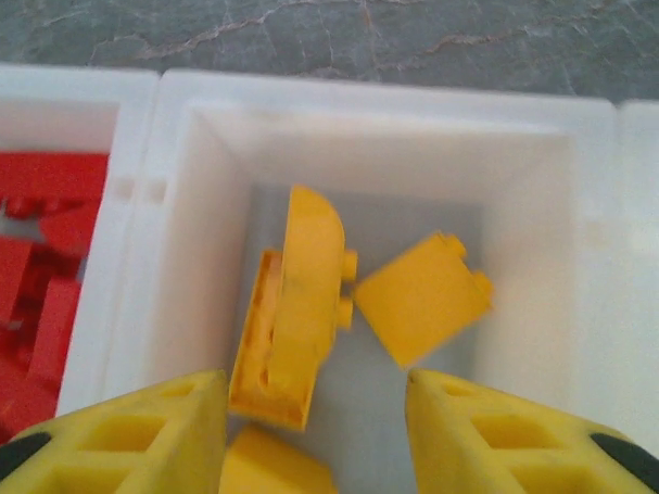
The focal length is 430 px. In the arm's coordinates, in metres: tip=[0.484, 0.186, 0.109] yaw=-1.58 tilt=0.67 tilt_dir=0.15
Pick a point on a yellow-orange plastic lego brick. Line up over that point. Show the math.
Yellow-orange plastic lego brick: pixel (423, 298)
Where the gripper would land: (341, 356)
Offset right in the picture ≈ 0.030 m
Offset up in the picture ≈ 0.022 m
Picture right, in the arm's axes = (cos(yaw), sin(yaw)) = (cos(-1.58), sin(-1.58)) = (-0.009, -1.000)
Picture up, in the arm's axes = (-sin(yaw), cos(yaw)) = (1.000, -0.009)
Move = offset right * picture right + offset up * picture up = 0.030 * (-0.009, -1.000) + 0.022 * (1.000, -0.009) = (0.022, -0.030) m
Goal = tip + move = (0.484, 0.186) + (0.022, -0.030) = (0.506, 0.156) m
Distance to move = sqrt(0.022^2 + (-0.030)^2) = 0.037 m
Lined up to begin with (within 0.02 m)? 0.037 >= 0.02, so no
